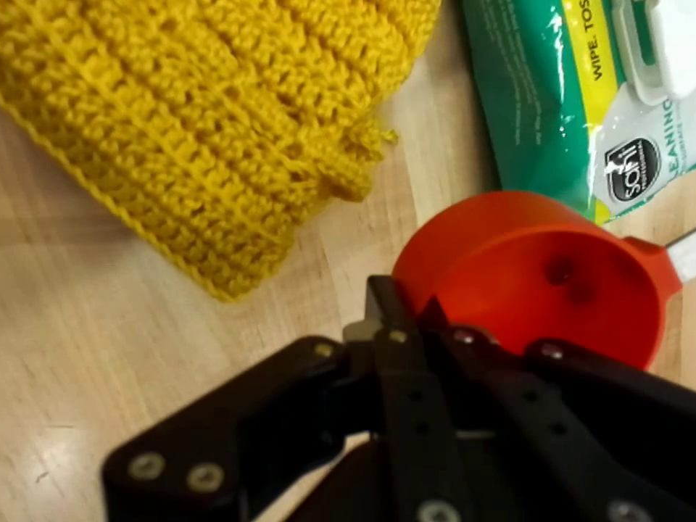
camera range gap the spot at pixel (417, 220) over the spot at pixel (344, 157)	8.1 cm
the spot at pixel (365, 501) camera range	8.2 cm
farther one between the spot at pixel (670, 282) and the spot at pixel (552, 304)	the spot at pixel (552, 304)
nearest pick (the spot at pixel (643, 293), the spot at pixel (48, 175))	the spot at pixel (643, 293)
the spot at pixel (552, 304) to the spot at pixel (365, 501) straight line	13.6 cm
